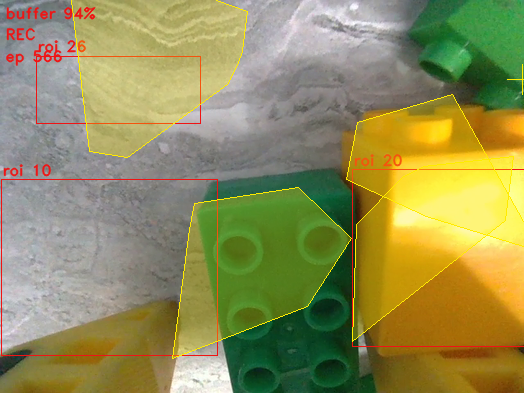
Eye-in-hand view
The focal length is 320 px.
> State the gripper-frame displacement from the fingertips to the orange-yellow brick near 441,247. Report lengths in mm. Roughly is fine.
28 mm right; 42 mm up; 25 mm back
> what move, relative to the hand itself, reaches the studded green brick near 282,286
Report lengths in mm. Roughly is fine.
2 mm right; 26 mm up; 16 mm back
